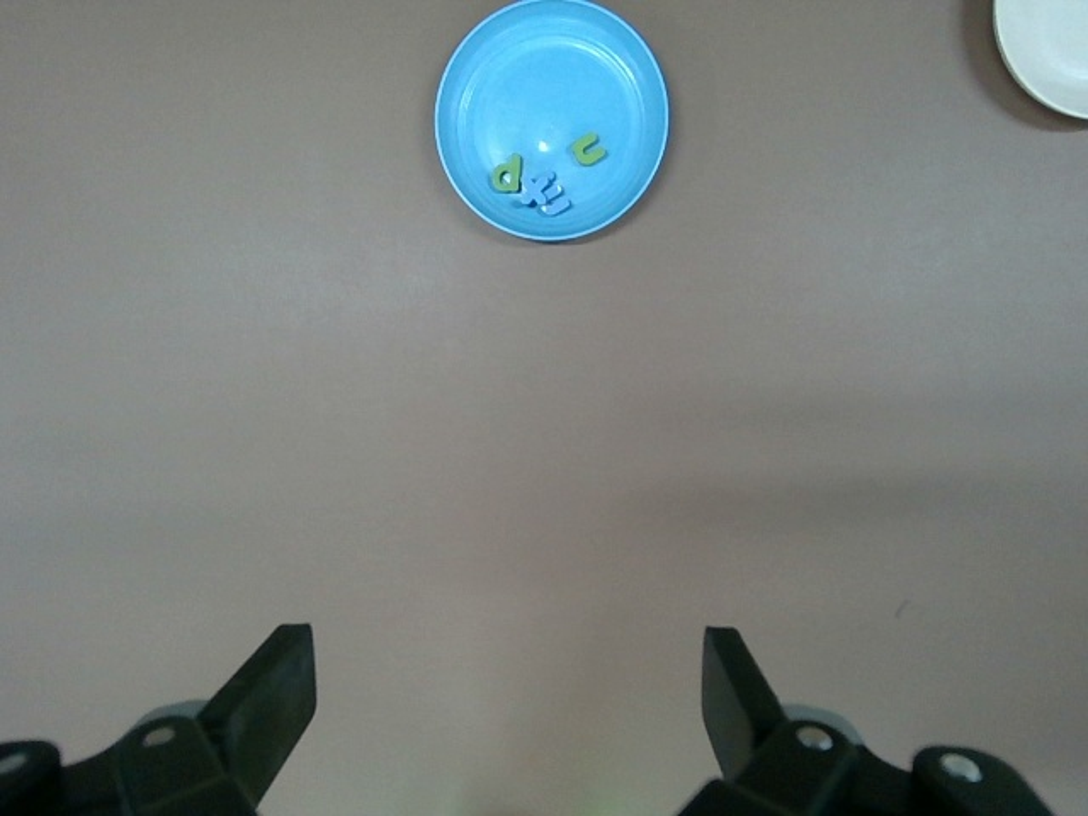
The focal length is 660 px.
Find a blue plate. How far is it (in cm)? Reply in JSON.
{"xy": [527, 84], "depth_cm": 57.4}
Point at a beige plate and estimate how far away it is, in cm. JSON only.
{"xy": [1044, 53], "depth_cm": 54.7}
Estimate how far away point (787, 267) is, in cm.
58.9
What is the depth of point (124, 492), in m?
0.647
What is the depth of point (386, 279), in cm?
60.7
